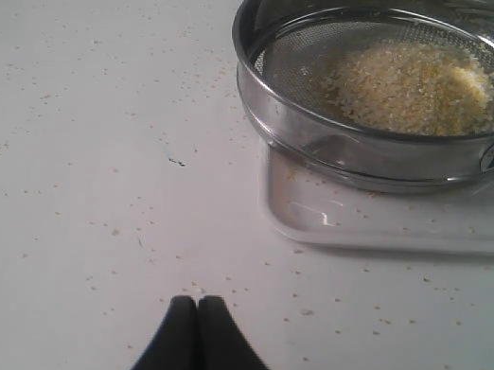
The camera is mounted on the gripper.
The along-axis distance from the fingertips to the sieve works out to 293 mm.
The along-axis distance from the fingertips to the white tray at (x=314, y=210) works out to 162 mm.
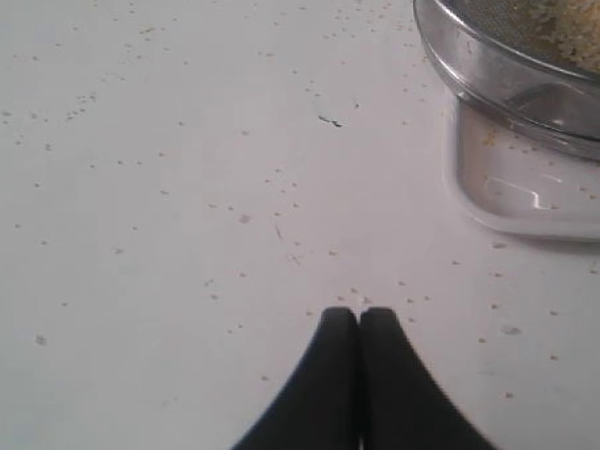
The along-axis distance from the fingertips to the white tray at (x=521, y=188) works out to 162 mm.
